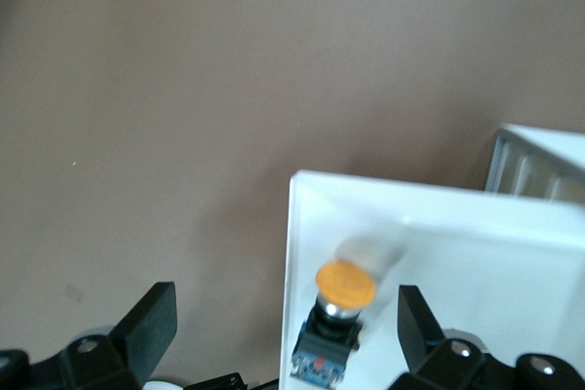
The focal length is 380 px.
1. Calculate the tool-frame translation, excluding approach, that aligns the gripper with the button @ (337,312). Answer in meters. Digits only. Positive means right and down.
(+0.02, +0.05)
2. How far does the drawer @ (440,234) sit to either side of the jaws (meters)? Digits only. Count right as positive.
+0.08
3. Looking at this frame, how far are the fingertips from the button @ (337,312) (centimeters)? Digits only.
8
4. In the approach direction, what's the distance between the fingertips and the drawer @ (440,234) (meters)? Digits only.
0.05
